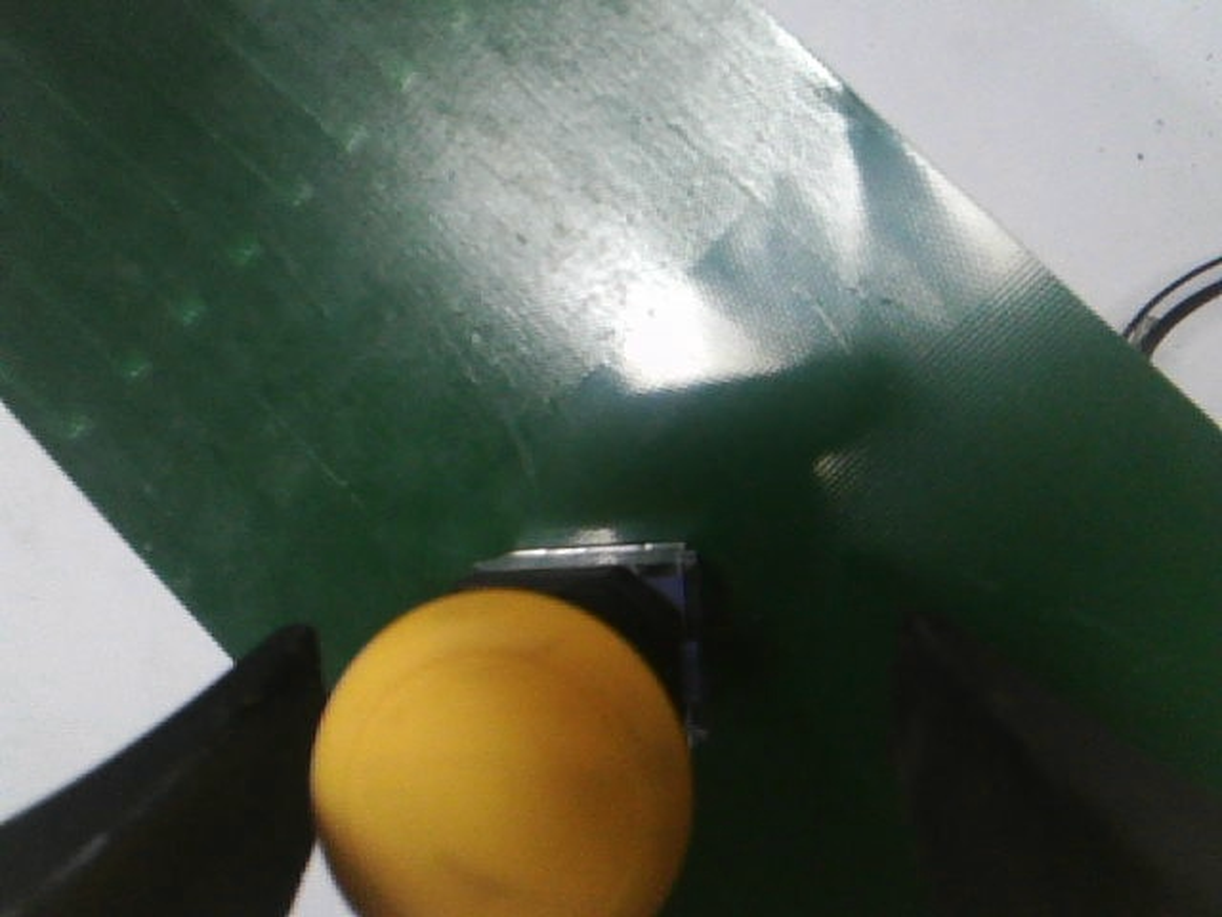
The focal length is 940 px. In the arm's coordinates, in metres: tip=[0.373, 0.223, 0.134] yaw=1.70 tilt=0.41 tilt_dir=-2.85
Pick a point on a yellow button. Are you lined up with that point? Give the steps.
Yellow button: at (503, 774)
Where the gripper would land: (629, 694)
Error right in the picture: about -0.010 m
Error up in the picture: about 0.000 m
Picture right, in the arm's axes = (cos(yaw), sin(yaw)) = (cos(1.70), sin(1.70)) = (-0.129, 0.992)
Picture up, in the arm's axes = (-sin(yaw), cos(yaw)) = (-0.992, -0.129)
Move = error right * picture right + error up * picture up = -0.010 * (-0.129, 0.992) + 0.000 * (-0.992, -0.129) = (0.001, -0.010) m
Target = tip + move = (0.373, 0.223) + (0.001, -0.010) = (0.374, 0.213) m
Distance to move = sqrt(0.001^2 + (-0.010)^2) = 0.010 m
Lined up (within 0.02 m)? 0.010 < 0.02, so yes
